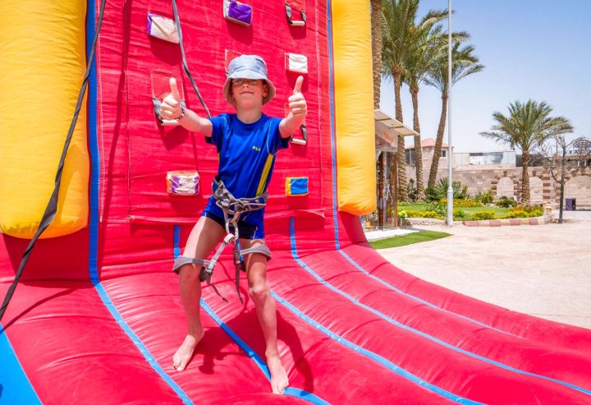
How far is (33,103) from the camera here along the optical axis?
2.25m

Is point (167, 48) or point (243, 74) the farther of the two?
point (167, 48)

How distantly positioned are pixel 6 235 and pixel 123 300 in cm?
75

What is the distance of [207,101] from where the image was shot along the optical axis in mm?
3260

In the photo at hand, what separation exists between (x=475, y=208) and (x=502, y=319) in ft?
73.7

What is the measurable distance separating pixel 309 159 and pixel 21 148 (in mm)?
2366

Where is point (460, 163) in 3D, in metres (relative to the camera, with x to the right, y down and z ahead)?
(13.64, -3.18, 34.75)

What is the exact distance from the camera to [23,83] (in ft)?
7.39

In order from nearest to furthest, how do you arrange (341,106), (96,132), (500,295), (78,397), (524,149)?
1. (78,397)
2. (96,132)
3. (341,106)
4. (500,295)
5. (524,149)

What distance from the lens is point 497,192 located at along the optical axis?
98.2 ft

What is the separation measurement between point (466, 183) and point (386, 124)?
20947 mm

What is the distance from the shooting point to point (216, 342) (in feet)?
7.46

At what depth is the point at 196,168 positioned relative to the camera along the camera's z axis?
3.14 meters

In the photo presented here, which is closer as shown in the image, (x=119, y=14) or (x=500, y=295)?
(x=119, y=14)

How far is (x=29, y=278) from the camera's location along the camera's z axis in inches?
91.8

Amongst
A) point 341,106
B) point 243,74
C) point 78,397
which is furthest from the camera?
point 341,106

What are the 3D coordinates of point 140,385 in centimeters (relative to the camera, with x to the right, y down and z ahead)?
(-64, 75, 173)

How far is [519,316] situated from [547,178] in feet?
95.7

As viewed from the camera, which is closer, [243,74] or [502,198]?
[243,74]

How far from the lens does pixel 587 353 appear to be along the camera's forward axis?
2.52 m

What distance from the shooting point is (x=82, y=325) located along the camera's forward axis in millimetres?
2080

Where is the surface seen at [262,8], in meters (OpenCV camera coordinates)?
(-0.29, -1.69, 3.67)

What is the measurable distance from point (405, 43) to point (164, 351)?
71.1 feet
